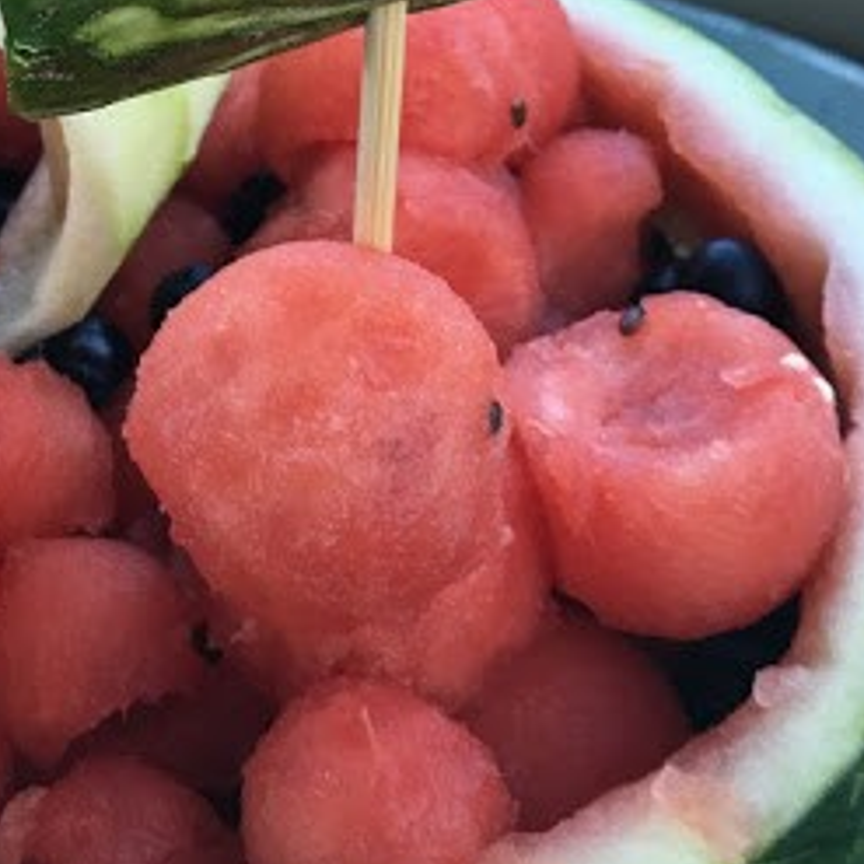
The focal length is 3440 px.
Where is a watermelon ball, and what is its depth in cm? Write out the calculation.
Position in the image: (320, 435)
Endpoints: (299, 243), (341, 645)
Apparent span = √((341 - 299)² + (645 - 243)²) = 404 px
Actual span ≈ 3.3 cm
Distance = focal length × actual span / apparent span = 3440 × 3.3 / 404 = 28.1 cm
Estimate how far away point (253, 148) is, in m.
0.349
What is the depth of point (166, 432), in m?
0.286
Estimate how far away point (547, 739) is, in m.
0.296
